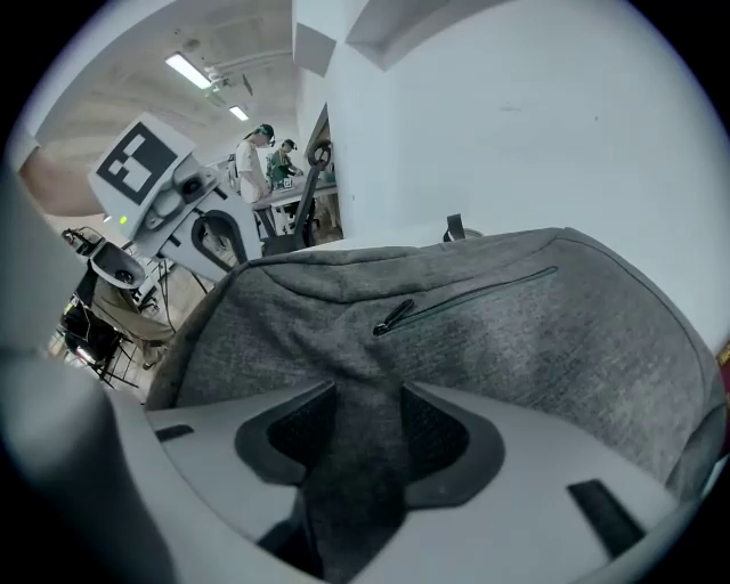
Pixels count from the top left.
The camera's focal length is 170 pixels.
Operator: Tell me: the point at [449, 161] or the point at [305, 244], which is nearer the camera?
Robot: The point at [449, 161].
Operator: By how much does the camera's distance to the point at [391, 138] exceed its distance to the point at [330, 315]?
Robot: 19.0in.
Operator: Give me the depth of the point at [291, 289].
Robot: 4.9in.
Operator: Give the depth of the point at [440, 278] relative to the camera.
Robot: 5.2in.
Operator: Camera-to-point at [236, 194] range?
Robot: 5.4in.
Operator: how far away is the point at [449, 161] from the point at [391, 138]
Robot: 15.3in.
Operator: I'm wondering how far the point at [291, 289] is from the point at [305, 244].
Robot: 45.5in.
